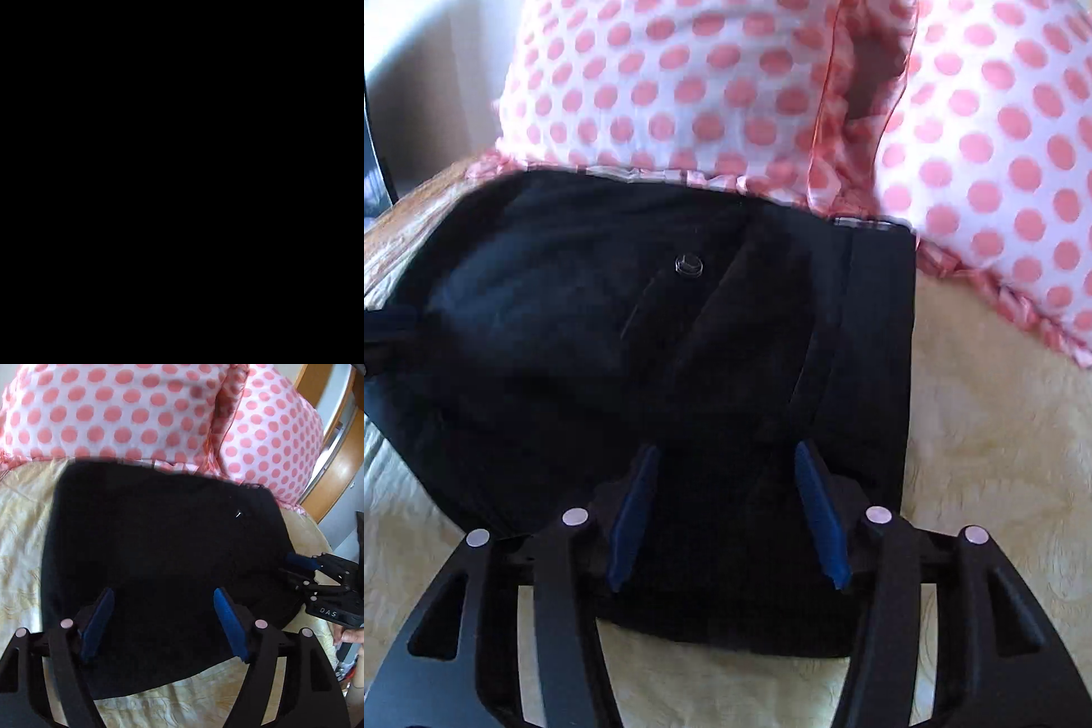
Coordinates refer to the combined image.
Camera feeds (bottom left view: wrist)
The picture puts the surface at (249, 549) at a depth of 192 millimetres.
The depth of the surface at (186, 688) is 102 millimetres.
In this photo, of the surface at (197, 487) and the surface at (83, 523), the one closer to the camera is the surface at (83, 523).
The surface at (278, 585) has a depth from the camera of 185 millimetres.
The segment joining the surface at (278, 585) and the surface at (83, 523) has a length of 217 millimetres.
